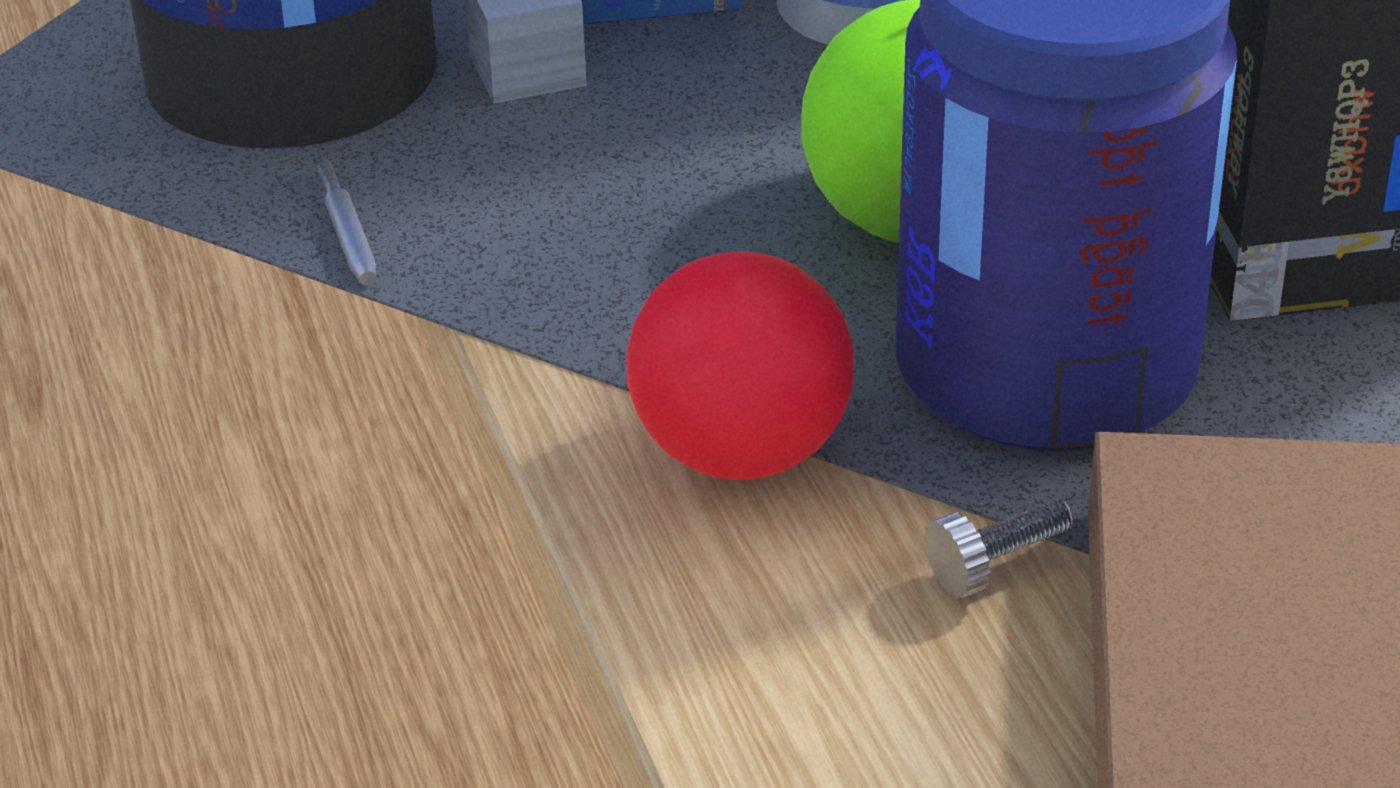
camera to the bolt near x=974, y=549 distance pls 62.2 cm
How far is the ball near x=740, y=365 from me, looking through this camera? 63.2 cm
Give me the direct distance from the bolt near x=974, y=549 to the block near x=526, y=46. 24.9 cm
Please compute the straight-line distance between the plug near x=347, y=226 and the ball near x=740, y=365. 16.0 cm
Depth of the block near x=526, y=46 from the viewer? 79.7 cm
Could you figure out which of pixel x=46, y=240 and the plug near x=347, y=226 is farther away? Pixel x=46, y=240
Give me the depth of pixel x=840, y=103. 71.2 cm
